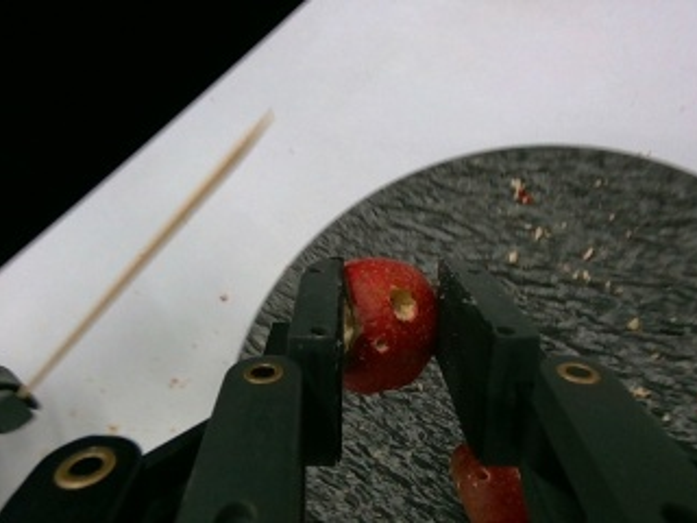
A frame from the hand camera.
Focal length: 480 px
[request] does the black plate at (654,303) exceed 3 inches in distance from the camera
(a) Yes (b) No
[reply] a
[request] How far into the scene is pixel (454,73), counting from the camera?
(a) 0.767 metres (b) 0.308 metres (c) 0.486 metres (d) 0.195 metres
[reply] b
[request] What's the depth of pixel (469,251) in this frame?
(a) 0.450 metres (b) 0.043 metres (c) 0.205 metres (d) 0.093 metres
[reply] c
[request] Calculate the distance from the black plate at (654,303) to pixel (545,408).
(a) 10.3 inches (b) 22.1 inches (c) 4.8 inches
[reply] c
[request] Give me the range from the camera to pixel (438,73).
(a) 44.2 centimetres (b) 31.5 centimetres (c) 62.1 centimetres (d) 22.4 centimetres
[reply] b
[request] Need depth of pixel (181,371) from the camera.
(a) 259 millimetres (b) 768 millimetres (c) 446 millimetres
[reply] a
